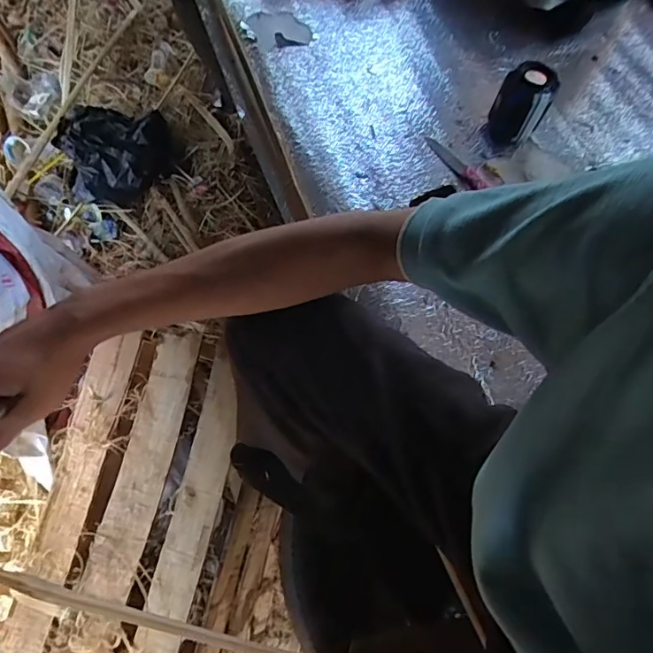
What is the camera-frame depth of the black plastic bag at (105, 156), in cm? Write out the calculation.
Edge pixels: (51, 144), (171, 144)
Physical size across the view ≈ 35.1 cm
Apparent size = 171 - 51 = 120 px
Focal length ≈ 500 px
Distance from the camera = focal length * physical size / apparent size = 500 * 35.1 / 120 = 146.2 cm
